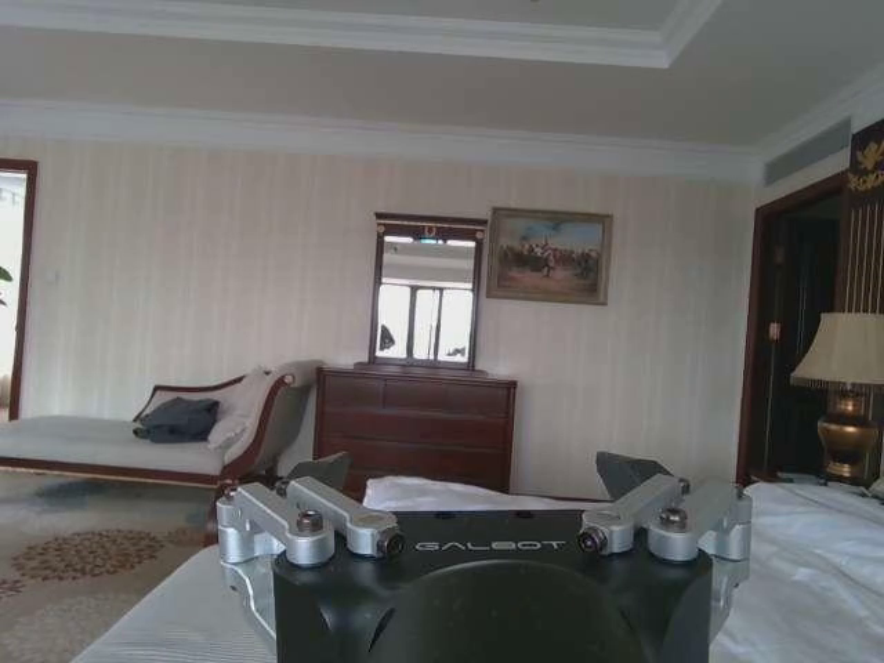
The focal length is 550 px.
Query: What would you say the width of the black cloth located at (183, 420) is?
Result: 0.25 meters
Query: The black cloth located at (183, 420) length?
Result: I'd put the black cloth located at (183, 420) at 0.41 meters.
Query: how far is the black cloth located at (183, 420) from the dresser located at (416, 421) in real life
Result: I'd say 1.31 meters.
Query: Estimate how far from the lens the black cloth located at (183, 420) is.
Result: Somewhere near 3.04 meters.
